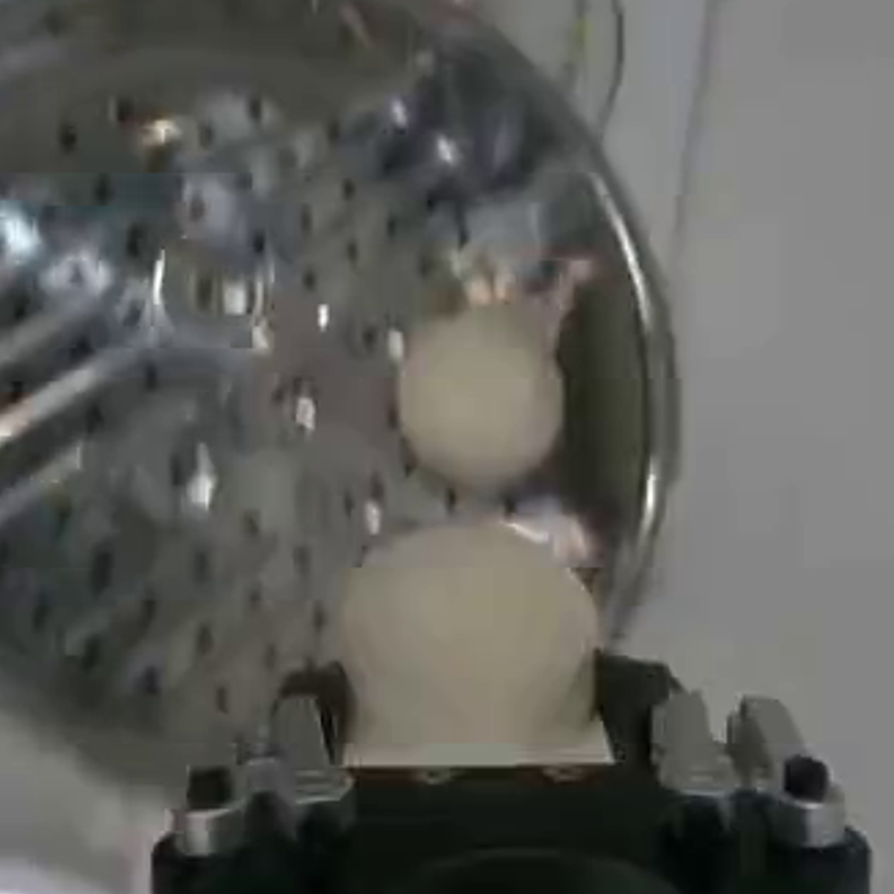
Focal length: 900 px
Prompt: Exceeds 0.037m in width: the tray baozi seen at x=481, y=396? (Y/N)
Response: Y

